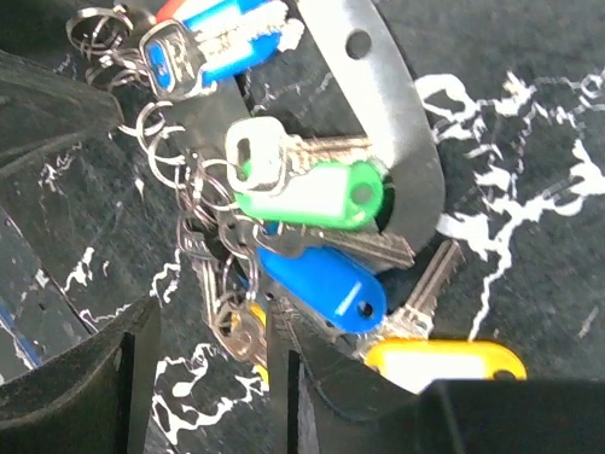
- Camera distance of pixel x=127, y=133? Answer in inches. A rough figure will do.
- Looks like 8 in.
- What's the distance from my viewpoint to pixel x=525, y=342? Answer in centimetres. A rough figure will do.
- It's roughly 16 cm from the lens.
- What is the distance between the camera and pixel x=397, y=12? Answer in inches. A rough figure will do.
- Pixel x=397, y=12 sits about 6 in away.
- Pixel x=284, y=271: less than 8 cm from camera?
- No
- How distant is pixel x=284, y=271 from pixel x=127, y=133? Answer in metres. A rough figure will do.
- About 0.09 m, straight-line.
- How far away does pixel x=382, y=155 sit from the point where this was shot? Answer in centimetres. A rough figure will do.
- About 16 cm from the camera.
